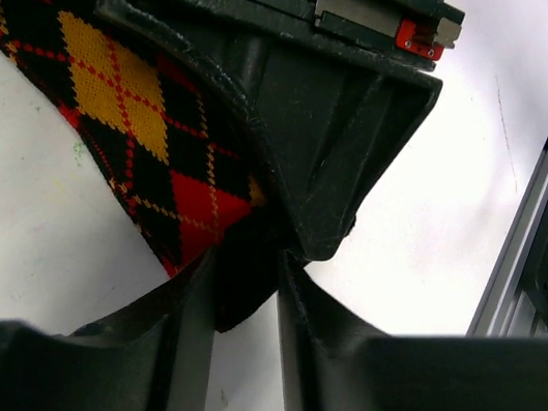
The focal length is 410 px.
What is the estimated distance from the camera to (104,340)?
6.4cm

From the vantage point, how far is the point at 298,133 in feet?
0.408

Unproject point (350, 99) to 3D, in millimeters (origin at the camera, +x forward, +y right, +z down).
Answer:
(126, 24, -33)

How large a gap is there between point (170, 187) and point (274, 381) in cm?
9.1

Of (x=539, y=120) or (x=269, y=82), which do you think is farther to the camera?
(x=539, y=120)

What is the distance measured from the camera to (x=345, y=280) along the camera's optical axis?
202 millimetres

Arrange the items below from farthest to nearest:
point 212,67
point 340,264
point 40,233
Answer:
1. point 340,264
2. point 40,233
3. point 212,67

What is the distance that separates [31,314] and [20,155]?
5.1 cm

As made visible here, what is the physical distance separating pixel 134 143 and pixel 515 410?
14.0cm

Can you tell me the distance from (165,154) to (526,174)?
1.040ft

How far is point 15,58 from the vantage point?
13.2cm

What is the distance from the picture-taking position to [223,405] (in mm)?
154

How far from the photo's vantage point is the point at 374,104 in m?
0.129

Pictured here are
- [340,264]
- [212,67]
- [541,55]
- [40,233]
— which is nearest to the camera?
[212,67]

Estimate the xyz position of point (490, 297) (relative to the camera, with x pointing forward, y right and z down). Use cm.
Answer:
(27.8, 14.8, 6.3)

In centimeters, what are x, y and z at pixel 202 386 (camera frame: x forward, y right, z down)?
(11.1, -2.0, 5.0)

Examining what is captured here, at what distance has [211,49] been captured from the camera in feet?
0.333

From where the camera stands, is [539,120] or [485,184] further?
[539,120]

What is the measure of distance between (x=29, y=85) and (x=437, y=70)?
0.258 meters

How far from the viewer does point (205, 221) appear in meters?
0.156

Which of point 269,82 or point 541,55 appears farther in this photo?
point 541,55

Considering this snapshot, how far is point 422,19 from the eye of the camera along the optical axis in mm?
114

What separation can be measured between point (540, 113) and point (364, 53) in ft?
1.161
